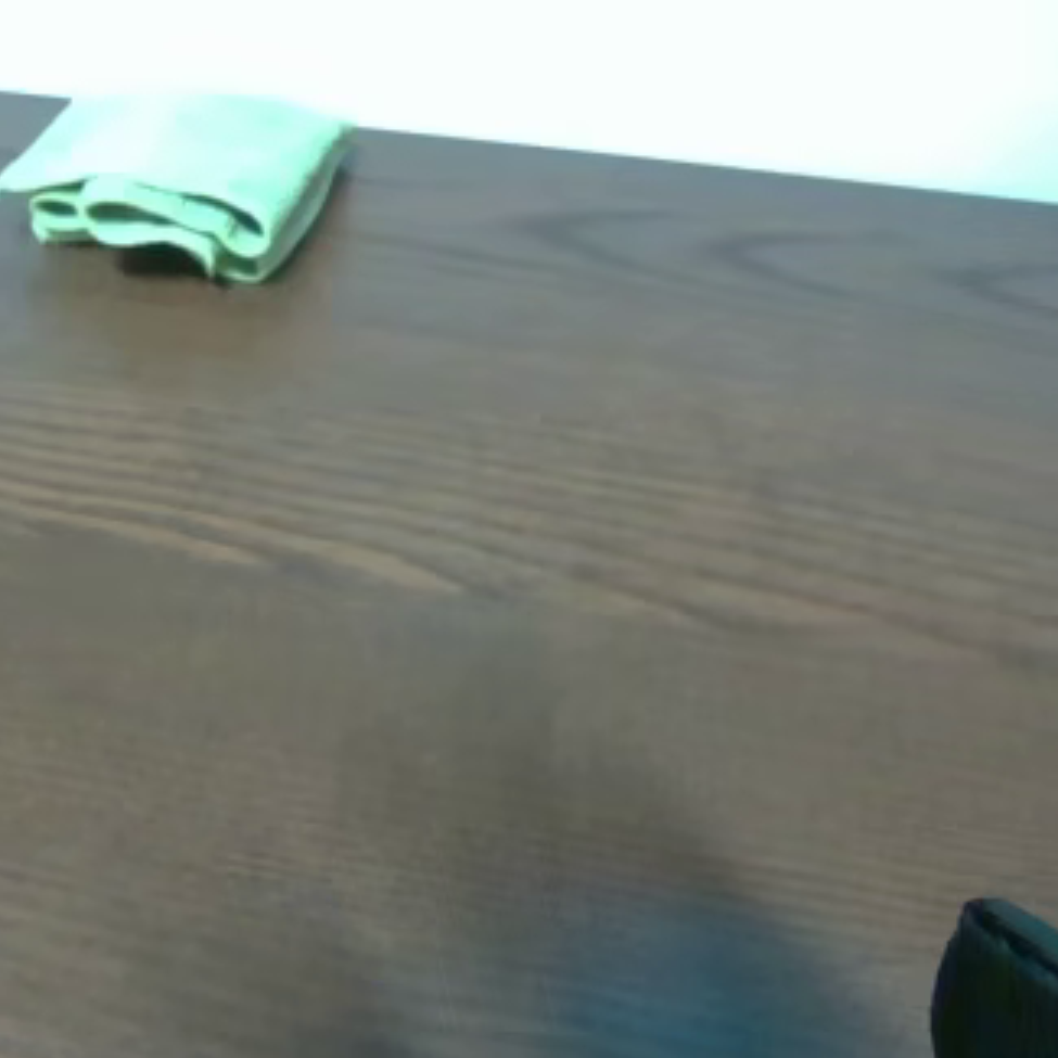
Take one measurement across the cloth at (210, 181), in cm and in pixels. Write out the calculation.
Real size ≈ 13.1 cm
Endpoints: (32, 142), (321, 206)
Size in the image = √((321 − 32)² + (206 − 142)²) = 296 px
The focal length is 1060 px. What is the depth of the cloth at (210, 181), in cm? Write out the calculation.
Distance from the camera = focal length × real size / size in the image = 1060 × 13.1 / 296 = 46.9 cm
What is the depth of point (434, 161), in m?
0.553
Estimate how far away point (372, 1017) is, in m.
0.230
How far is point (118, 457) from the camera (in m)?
0.365
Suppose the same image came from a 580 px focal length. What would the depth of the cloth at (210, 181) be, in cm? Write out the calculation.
Distance from the camera = focal length × real size / size in the image = 580 × 13.1 / 296 = 25.7 cm
